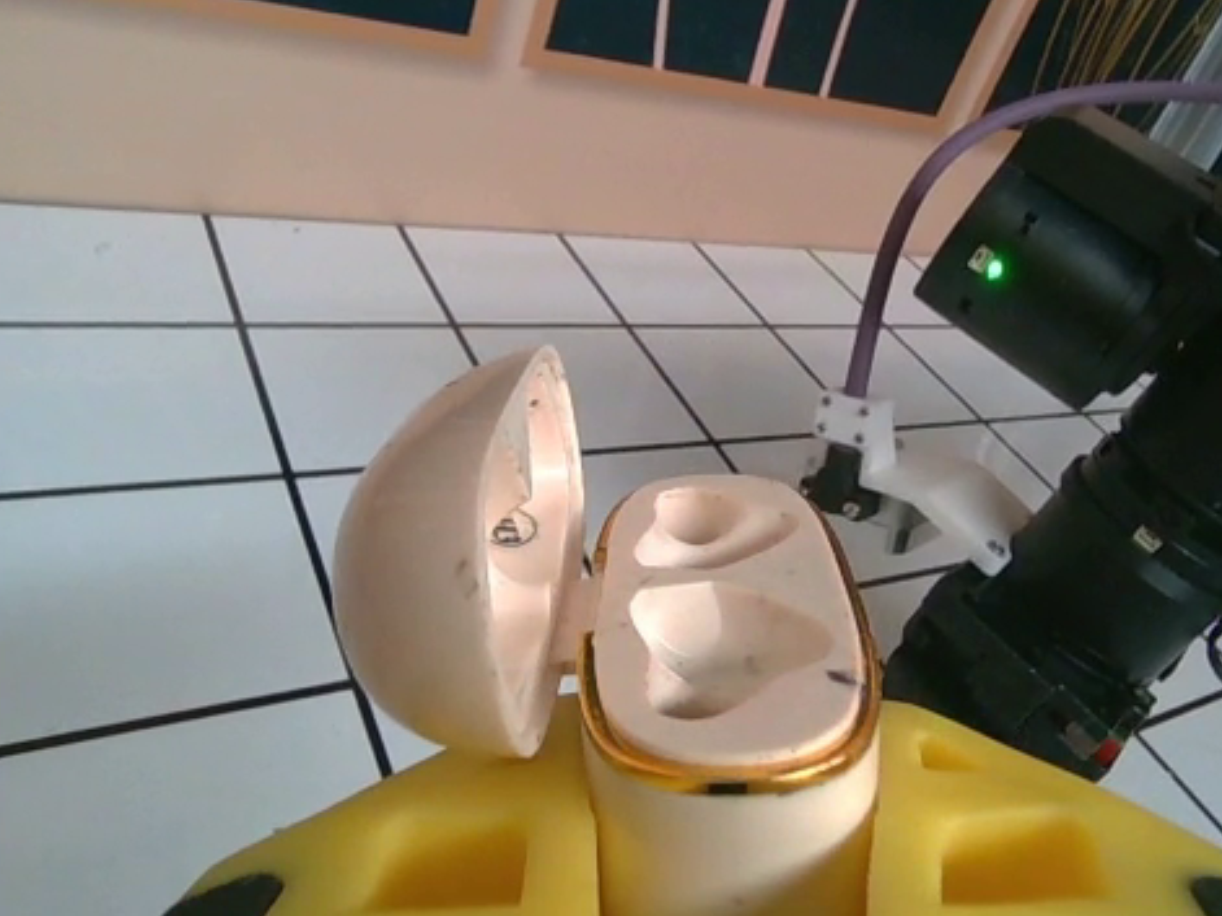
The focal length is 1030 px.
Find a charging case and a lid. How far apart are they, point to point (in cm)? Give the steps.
Charging case: at (714, 639), depth ≈ 8.4 cm
Lid: at (460, 541), depth ≈ 6.8 cm
Offset across the image ≈ 2.0 cm
Depth offset = 8.4 − 6.8 = 1.6 cm
Distance = √(offset across the image² + depth offset²) = √(2.0² + 1.6²) = 2.6 cm
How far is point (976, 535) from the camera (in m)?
0.313
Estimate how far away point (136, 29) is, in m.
0.452
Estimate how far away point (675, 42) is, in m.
0.588
